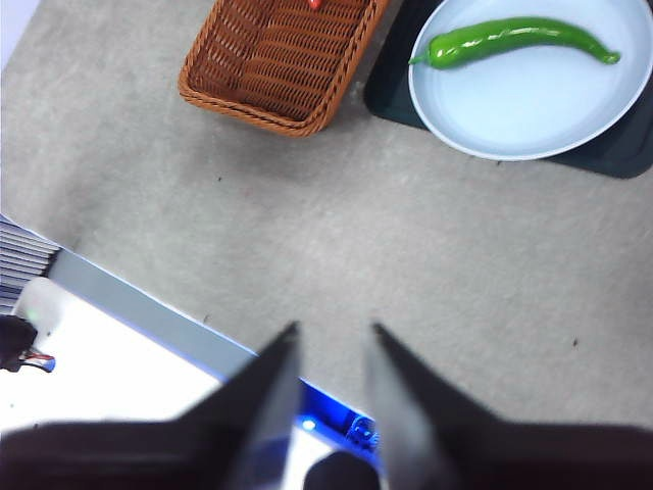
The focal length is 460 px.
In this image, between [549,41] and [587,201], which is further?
[549,41]

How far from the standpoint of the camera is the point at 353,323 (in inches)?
16.83

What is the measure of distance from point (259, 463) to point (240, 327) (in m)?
0.395

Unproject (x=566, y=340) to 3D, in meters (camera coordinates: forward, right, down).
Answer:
(0.363, 0.182, 0.076)

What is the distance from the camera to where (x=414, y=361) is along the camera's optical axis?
104 mm

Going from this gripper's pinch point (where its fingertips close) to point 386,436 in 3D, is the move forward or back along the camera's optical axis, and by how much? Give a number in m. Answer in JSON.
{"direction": "back", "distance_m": 0.018}

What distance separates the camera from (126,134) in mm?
596

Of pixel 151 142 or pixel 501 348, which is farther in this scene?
pixel 151 142

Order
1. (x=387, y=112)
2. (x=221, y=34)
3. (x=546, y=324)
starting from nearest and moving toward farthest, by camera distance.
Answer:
(x=546, y=324)
(x=387, y=112)
(x=221, y=34)

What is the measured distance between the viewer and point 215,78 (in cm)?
51.7

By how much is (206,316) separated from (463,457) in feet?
1.481

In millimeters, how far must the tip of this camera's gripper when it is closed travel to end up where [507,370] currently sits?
294

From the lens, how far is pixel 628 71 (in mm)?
382

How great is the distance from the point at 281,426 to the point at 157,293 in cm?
45.6

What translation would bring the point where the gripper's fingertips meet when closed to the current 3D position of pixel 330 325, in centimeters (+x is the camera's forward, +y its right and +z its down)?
(31.2, -0.5, 4.8)

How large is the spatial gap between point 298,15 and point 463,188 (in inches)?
11.10

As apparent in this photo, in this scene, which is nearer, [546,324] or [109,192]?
[546,324]

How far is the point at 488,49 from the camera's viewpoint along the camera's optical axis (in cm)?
41.9

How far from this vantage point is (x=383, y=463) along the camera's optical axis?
11.0 centimetres

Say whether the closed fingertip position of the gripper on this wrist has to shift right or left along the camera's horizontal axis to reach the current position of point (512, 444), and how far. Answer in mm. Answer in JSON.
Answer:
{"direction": "right", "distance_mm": 20}

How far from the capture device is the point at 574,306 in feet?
1.204

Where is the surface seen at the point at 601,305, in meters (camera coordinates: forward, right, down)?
(0.360, 0.208, 0.048)

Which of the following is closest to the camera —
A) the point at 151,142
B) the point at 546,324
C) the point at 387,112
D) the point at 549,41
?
the point at 546,324

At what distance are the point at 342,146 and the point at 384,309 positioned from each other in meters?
0.176

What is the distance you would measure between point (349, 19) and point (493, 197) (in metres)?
0.250

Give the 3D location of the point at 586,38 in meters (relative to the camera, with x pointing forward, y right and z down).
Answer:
(0.393, 0.214, -0.175)

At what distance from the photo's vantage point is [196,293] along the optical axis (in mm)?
498
